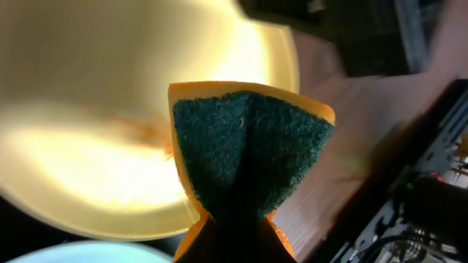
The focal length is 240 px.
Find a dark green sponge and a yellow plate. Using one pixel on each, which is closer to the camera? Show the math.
Dark green sponge: pixel (251, 138), depth ≈ 7.3 cm
Yellow plate: pixel (95, 54), depth ≈ 13.8 cm
Compare the depths: 7.3 < 13.8
Closer: dark green sponge
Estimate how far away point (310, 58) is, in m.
0.225
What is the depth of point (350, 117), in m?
0.264
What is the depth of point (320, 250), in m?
0.277
